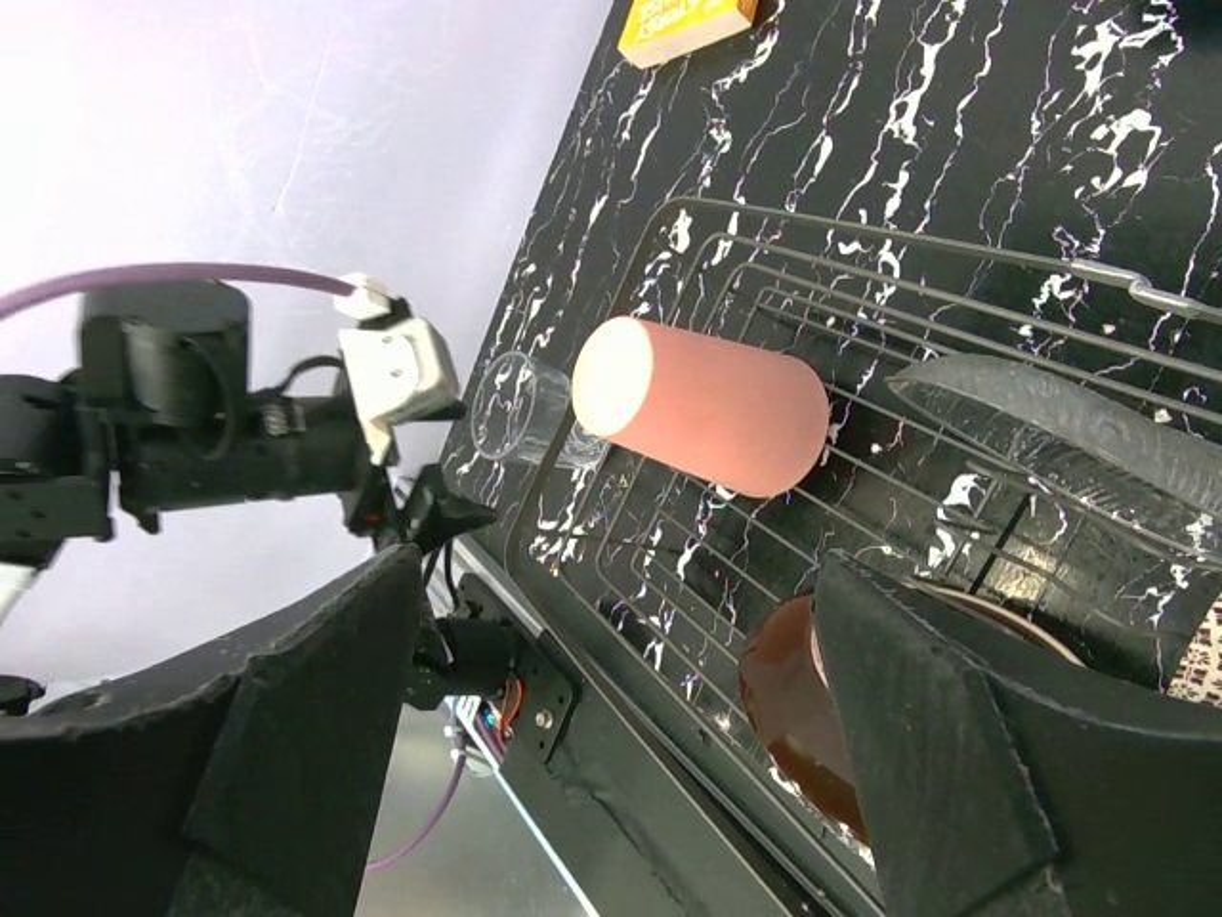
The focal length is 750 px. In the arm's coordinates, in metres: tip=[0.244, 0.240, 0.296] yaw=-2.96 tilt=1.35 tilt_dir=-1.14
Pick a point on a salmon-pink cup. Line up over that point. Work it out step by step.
Salmon-pink cup: pixel (728, 411)
Going straight down, the gripper lands at: (1086, 664)
Offset right in the picture ≈ -0.106 m
Offset up in the picture ≈ 0.127 m
Picture right, in the arm's axes = (cos(yaw), sin(yaw)) = (cos(-2.96), sin(-2.96)) = (-0.984, -0.181)
Picture up, in the arm's axes = (-sin(yaw), cos(yaw)) = (0.181, -0.984)
Move = offset right × picture right + offset up × picture up = -0.106 × (-0.984, -0.181) + 0.127 × (0.181, -0.984) = (0.127, -0.106) m
Target = tip + move = (0.244, 0.240) + (0.127, -0.106) = (0.371, 0.134) m
Distance to move = √(0.127² + (-0.106)²) = 0.165 m
Lined up to begin with (within 0.02 m)? 0.165 ≥ 0.02, so no
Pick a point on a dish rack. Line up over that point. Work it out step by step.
Dish rack: pixel (659, 568)
Going straight down, the gripper lands at: (1086, 664)
Offset right in the picture ≈ -0.256 m
Offset up in the picture ≈ 0.091 m
Picture right, in the arm's axes = (cos(yaw), sin(yaw)) = (cos(-2.96), sin(-2.96)) = (-0.984, -0.181)
Picture up, in the arm's axes = (-sin(yaw), cos(yaw)) = (0.181, -0.984)
Move = offset right × picture right + offset up × picture up = -0.256 × (-0.984, -0.181) + 0.091 × (0.181, -0.984) = (0.268, -0.043) m
Target = tip + move = (0.244, 0.240) + (0.268, -0.043) = (0.512, 0.197) m
Distance to move = √(0.268² + (-0.043)²) = 0.271 m
Lined up to begin with (within 0.02 m)? 0.271 ≥ 0.02, so no
